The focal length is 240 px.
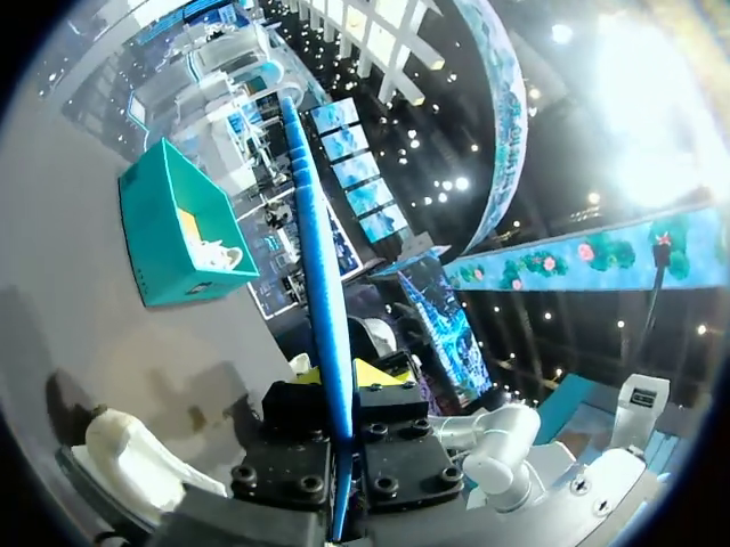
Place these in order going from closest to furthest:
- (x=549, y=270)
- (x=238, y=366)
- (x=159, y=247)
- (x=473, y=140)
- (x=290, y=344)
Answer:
(x=159, y=247)
(x=238, y=366)
(x=290, y=344)
(x=549, y=270)
(x=473, y=140)

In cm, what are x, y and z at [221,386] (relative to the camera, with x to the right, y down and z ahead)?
(-28.9, 24.3, 41.3)

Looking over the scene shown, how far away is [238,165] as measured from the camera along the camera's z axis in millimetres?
4202

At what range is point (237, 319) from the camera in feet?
2.236

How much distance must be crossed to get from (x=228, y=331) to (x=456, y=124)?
518.7cm

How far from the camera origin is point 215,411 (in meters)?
0.341

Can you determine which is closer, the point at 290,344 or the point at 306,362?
the point at 306,362

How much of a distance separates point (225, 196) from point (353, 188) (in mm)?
6013

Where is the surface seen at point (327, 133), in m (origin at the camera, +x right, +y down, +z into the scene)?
(-0.835, -3.911, 5.958)

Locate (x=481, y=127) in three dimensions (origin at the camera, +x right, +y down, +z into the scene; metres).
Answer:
(2.303, -2.707, 3.440)

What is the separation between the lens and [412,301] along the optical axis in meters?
2.876

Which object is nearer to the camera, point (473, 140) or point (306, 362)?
point (306, 362)

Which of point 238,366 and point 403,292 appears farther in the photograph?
point 403,292

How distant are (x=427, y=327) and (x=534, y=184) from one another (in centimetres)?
303.5

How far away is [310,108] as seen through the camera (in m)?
5.726

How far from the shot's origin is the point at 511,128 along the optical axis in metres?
2.480

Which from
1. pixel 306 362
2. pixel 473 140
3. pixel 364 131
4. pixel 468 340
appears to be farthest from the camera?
pixel 364 131

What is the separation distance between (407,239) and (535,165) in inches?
160.34

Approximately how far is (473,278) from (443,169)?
266.3 cm

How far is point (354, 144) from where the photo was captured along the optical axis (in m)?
6.131

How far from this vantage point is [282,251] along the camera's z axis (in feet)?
17.900

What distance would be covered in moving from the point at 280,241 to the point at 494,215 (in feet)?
15.547

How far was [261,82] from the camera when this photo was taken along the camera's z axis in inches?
160.29
